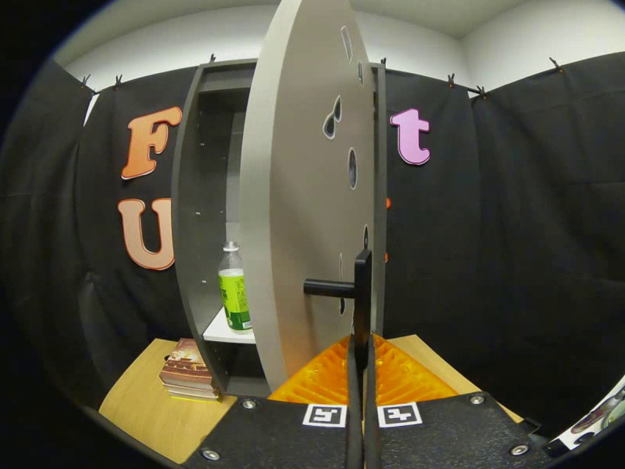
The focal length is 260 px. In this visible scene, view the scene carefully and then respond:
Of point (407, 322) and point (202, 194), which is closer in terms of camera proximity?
point (202, 194)

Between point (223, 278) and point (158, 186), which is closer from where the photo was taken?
point (223, 278)

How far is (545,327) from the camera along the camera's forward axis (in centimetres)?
23.2

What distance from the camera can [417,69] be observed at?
482 millimetres

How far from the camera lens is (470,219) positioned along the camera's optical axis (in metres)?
0.37

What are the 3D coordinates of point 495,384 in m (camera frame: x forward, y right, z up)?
(0.307, 0.332, -0.349)

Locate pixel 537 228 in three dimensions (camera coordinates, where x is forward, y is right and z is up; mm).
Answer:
(263, 333, 5)

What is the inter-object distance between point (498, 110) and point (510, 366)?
1.768 feet

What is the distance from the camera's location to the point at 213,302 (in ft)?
0.70

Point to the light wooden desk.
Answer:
(148, 416)

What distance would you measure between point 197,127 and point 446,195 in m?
0.37

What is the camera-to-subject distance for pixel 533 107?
226 millimetres

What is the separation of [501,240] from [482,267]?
2.70 inches

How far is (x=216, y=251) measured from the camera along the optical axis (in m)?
0.23

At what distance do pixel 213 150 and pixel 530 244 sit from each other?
1.461 ft

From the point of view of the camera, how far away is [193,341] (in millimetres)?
283

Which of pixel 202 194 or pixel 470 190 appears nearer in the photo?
pixel 202 194

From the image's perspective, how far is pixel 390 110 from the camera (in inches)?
13.28
